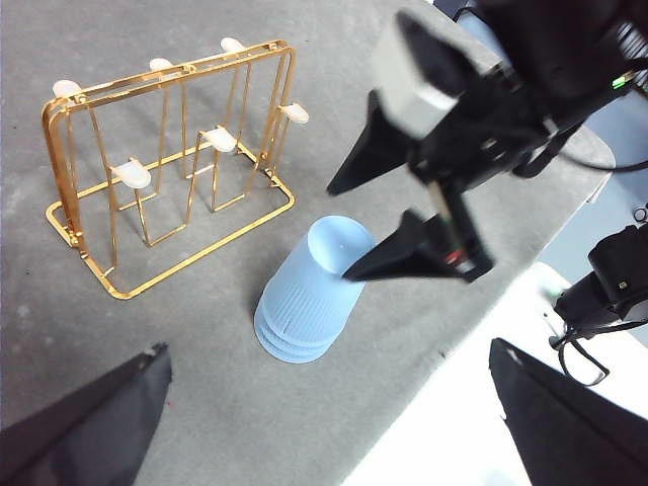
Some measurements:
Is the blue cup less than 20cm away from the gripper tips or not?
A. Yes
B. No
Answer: B
